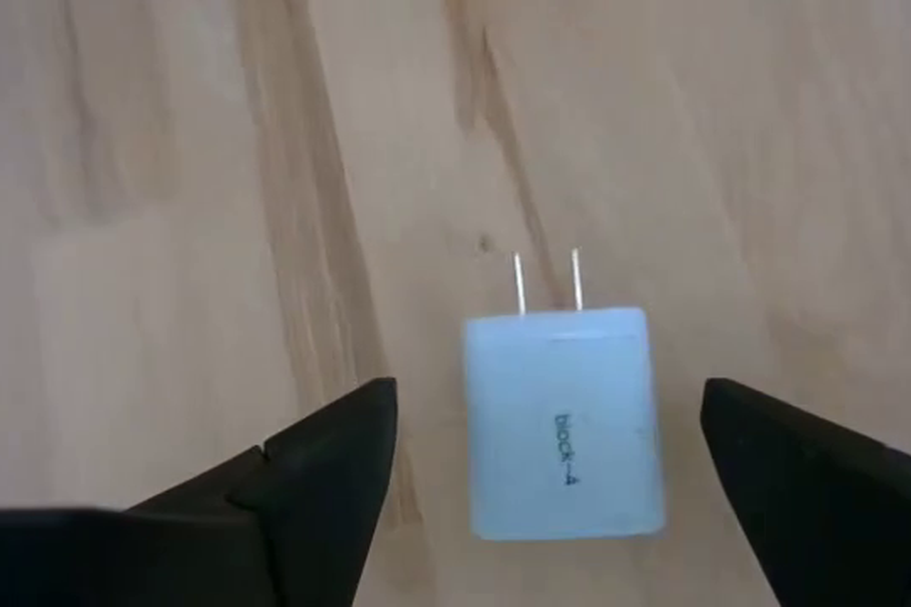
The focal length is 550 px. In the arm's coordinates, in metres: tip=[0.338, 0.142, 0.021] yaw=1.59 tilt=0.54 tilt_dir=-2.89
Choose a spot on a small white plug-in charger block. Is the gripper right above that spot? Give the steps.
Small white plug-in charger block: pixel (557, 420)
Where the gripper would land: (548, 397)
Error right in the picture ≈ 0.001 m
Error up in the picture ≈ -0.004 m
Picture right, in the arm's axes = (cos(yaw), sin(yaw)) = (cos(1.59), sin(1.59)) = (-0.019, 1.000)
Picture up, in the arm's axes = (-sin(yaw), cos(yaw)) = (-1.000, -0.019)
Move = error right * picture right + error up * picture up = 0.001 * (-0.019, 1.000) + (-0.004) * (-1.000, -0.019) = (0.004, 0.001) m
Target = tip + move = (0.338, 0.142) + (0.004, 0.001) = (0.342, 0.143) m
Distance to move = sqrt(0.004^2 + 0.001^2) = 0.004 m
Lined up (within 0.02 m)? 0.004 < 0.02, so yes
